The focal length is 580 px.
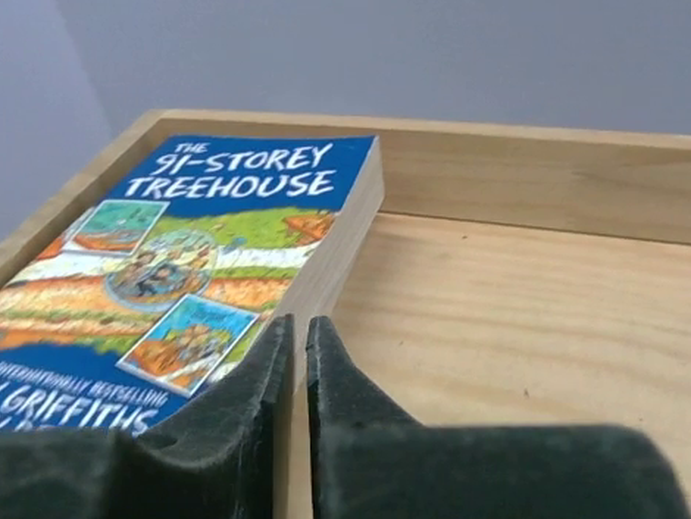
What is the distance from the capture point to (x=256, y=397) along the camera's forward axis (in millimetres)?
92

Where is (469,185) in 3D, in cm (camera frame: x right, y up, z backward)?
(6.5, 3.8, -30.3)

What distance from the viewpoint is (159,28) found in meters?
0.66

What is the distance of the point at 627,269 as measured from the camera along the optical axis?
0.915ft

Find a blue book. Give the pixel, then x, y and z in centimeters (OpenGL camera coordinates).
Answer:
(166, 272), at (-7.4, -0.5, -23.5)

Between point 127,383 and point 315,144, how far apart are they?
14.9 cm

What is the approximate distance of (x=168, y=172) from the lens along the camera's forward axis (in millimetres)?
295

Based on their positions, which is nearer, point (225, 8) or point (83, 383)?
point (83, 383)

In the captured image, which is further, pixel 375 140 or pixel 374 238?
pixel 374 238

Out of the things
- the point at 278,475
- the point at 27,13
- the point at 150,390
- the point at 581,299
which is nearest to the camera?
the point at 278,475

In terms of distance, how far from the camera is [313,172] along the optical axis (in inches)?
10.68

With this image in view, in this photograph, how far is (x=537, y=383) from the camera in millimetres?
237

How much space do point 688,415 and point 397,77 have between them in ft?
1.41

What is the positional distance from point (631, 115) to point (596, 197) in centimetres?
26.6

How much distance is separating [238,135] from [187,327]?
15.2 centimetres

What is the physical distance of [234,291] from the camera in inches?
8.60

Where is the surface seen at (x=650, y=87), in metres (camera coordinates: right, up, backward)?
(0.254, 0.143, -0.483)

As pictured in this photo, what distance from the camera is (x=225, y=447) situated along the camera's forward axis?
69 mm
